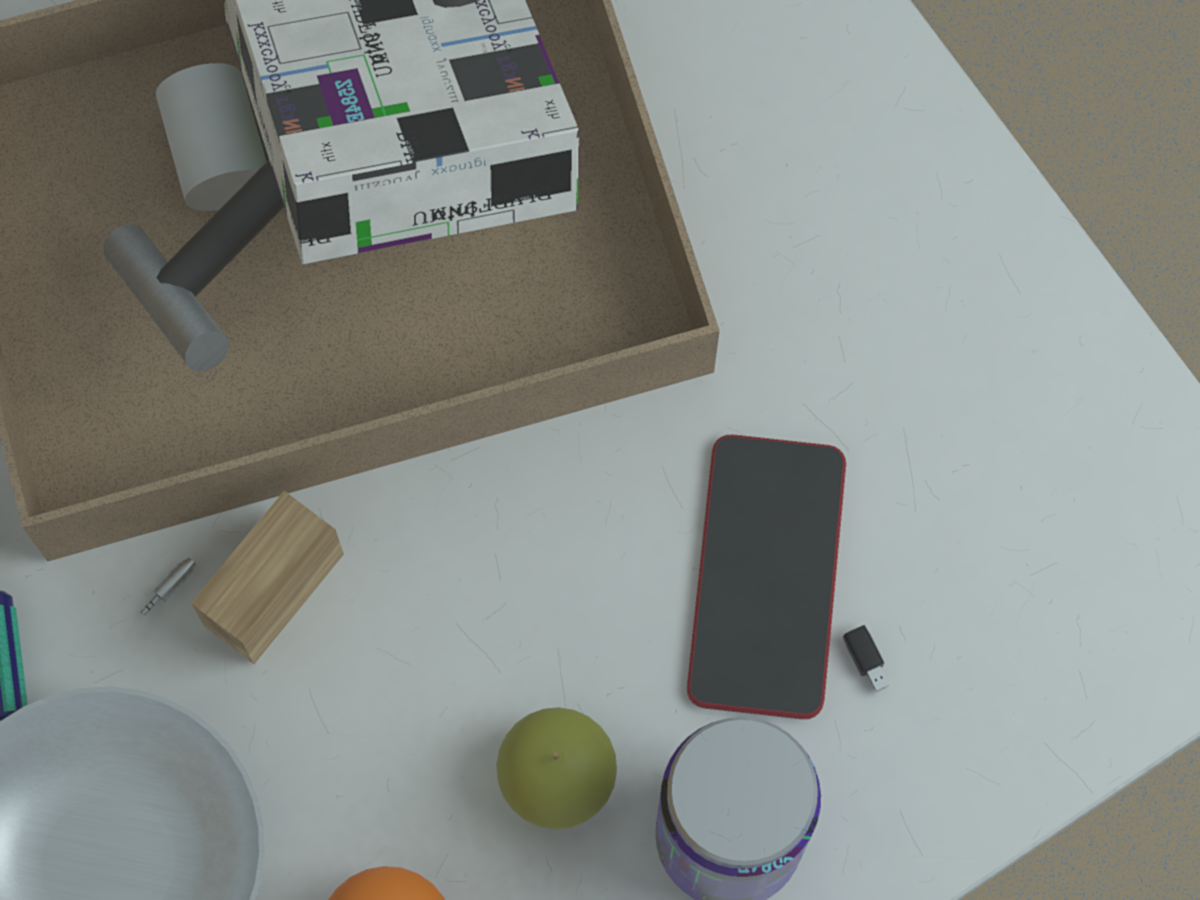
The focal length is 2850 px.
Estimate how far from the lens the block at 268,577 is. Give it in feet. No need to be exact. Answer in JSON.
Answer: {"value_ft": 5}
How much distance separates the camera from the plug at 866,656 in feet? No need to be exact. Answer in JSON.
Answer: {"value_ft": 5}
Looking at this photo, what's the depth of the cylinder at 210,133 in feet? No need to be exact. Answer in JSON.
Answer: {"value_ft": 5}
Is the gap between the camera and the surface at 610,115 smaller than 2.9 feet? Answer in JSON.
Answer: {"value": false}
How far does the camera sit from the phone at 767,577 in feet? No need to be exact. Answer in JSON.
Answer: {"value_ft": 5}
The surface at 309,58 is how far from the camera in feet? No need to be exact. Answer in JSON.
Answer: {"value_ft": 5}
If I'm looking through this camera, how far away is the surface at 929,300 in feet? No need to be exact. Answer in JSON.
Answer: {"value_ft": 6}
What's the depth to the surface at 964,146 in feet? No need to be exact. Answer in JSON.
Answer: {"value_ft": 6}
